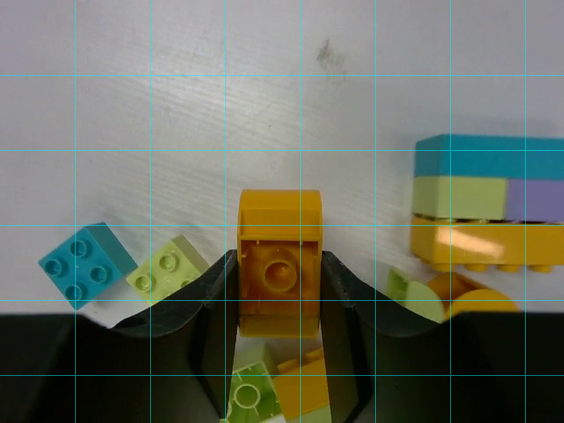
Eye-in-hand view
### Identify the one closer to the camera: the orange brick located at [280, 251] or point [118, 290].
the orange brick located at [280, 251]

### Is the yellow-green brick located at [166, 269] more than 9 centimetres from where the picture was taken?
yes

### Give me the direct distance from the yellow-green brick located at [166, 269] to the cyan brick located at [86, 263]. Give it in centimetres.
4.0 centimetres

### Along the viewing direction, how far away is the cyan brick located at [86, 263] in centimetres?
17.0 centimetres

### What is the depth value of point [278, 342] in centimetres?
19.3 centimetres

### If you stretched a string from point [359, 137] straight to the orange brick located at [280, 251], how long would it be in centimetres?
8.3 centimetres

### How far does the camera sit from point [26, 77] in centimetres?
18.0 centimetres

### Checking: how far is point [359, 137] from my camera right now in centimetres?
18.3 centimetres

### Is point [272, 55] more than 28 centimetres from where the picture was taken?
no

